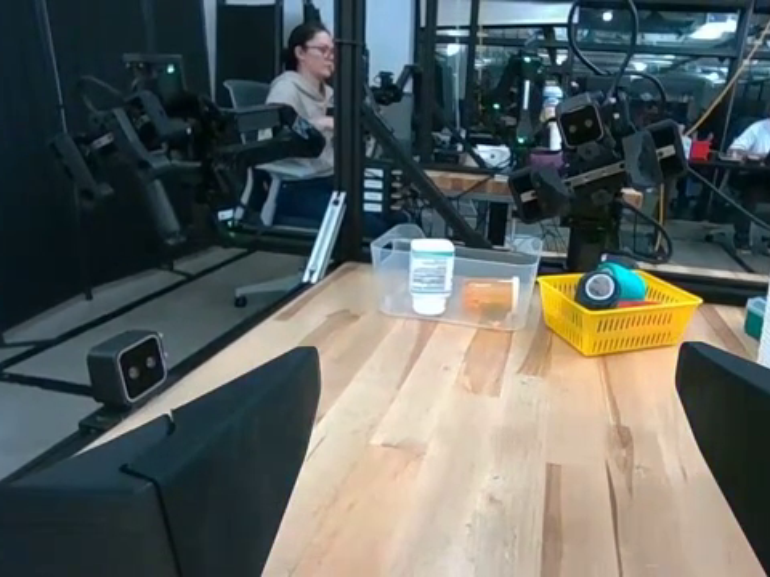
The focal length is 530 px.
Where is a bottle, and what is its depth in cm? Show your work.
Pixel: (430, 255)
Endpoints: (431, 239), (431, 314)
Size in pixels = 314 - 239 = 75 px
Physical size ≈ 8.7 cm
Depth = focal length * physical size / size in pixels = 530 * 8.7 / 75 = 61.5 cm
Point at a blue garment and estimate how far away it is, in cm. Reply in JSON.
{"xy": [302, 201], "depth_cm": 246.2}
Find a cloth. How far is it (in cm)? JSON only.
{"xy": [759, 137], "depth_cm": 360.6}
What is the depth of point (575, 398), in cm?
46.7
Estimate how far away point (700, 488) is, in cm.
36.7
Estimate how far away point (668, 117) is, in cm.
54.7
